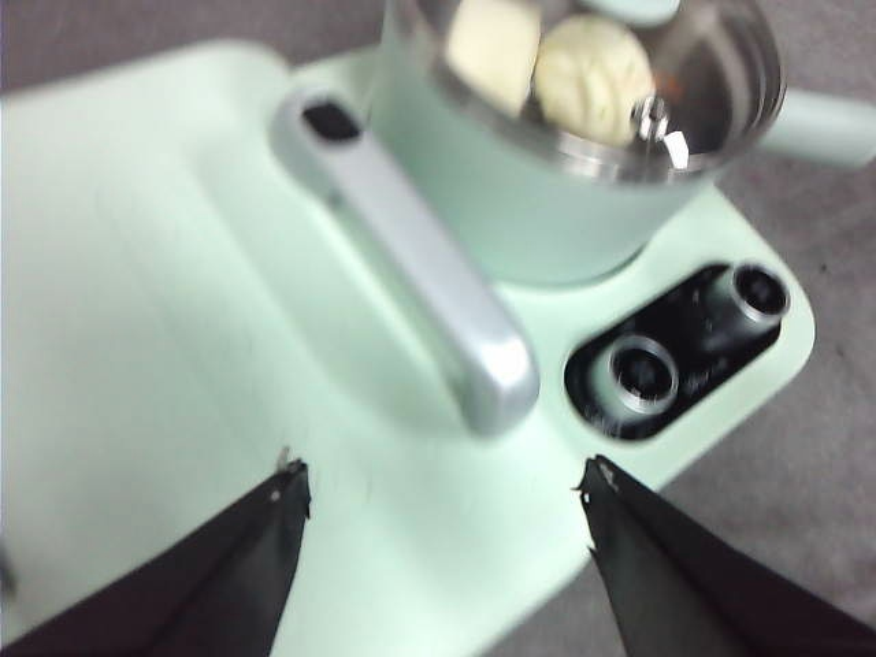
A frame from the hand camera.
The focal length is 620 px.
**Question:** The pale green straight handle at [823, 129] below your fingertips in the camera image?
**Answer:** no

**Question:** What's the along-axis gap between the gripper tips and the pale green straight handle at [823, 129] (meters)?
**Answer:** 0.191 m

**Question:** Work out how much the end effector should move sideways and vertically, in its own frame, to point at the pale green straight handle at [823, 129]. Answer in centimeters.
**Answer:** right: 17.5 cm; up: 5.7 cm

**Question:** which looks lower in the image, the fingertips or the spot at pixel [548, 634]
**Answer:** the spot at pixel [548, 634]

